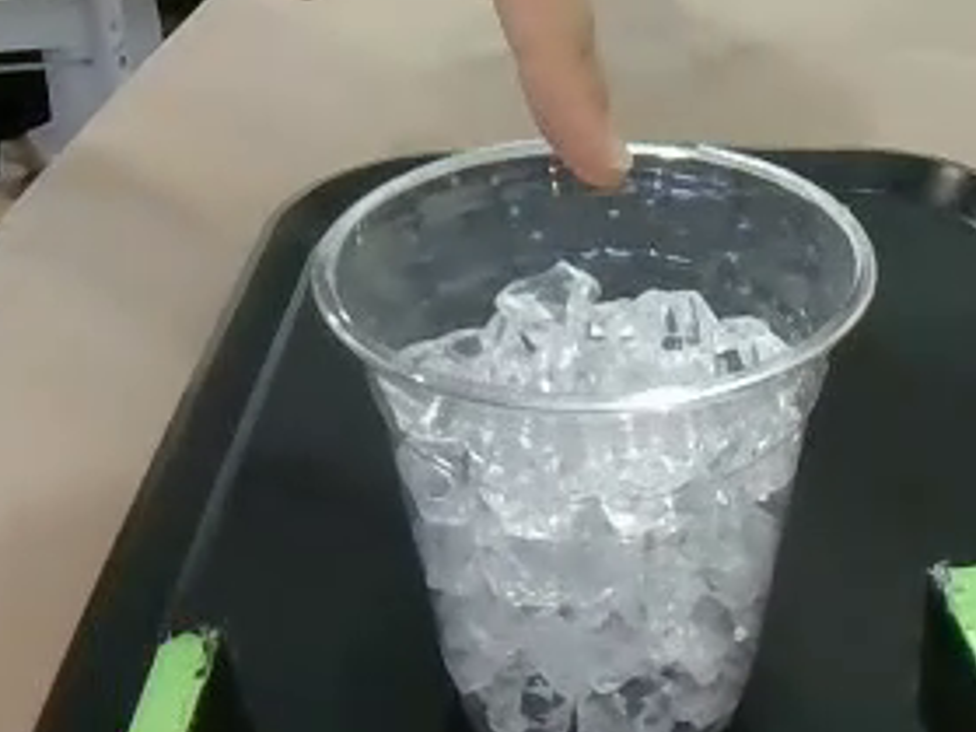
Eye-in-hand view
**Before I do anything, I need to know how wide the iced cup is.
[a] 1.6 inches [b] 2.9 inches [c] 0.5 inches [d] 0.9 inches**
b

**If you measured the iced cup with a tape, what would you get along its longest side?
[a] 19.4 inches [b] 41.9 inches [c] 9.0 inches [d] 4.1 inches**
d

